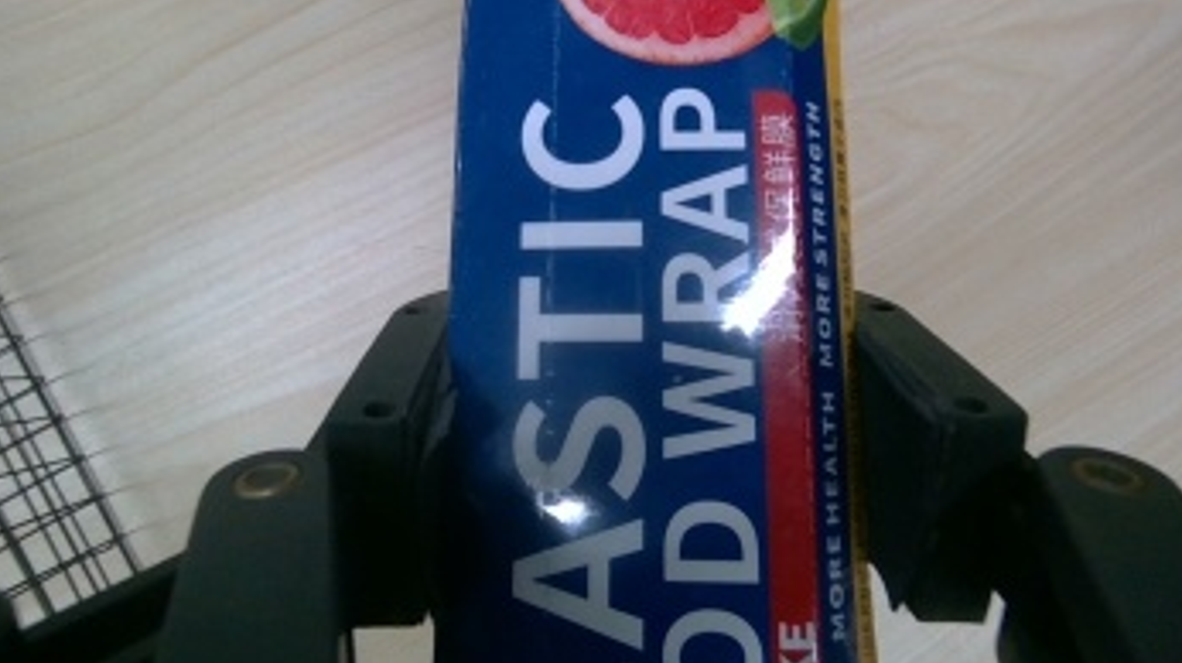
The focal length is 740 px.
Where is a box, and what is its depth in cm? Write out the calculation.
Position in the image: (654, 579)
Endpoints: (452, 297), (848, 297)
Size in pixels = 848 − 452 = 396 px
Real size ≈ 4.5 cm
Distance = focal length × real size / size in pixels = 740 × 4.5 / 396 = 8.4 cm
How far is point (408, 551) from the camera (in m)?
0.073
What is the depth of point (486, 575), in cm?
8.0
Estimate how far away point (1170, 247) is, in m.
0.267
